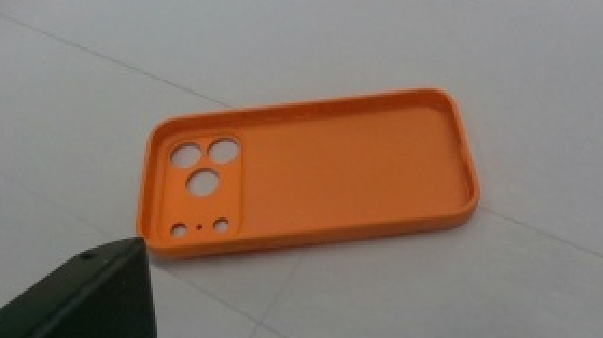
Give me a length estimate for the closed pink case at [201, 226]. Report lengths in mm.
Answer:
I can't see the closed pink case here.
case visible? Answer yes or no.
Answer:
yes
